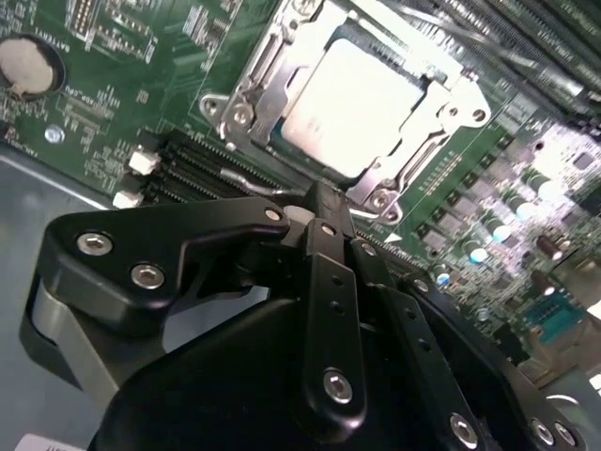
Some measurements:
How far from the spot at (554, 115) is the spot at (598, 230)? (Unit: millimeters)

69

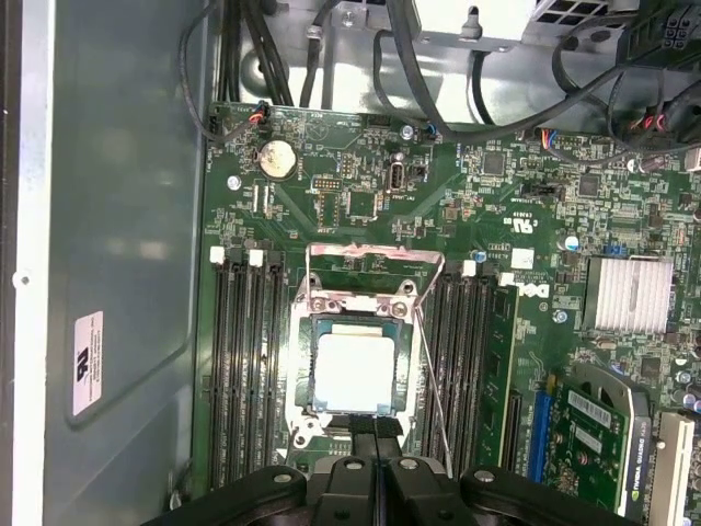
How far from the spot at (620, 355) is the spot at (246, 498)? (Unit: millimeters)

252

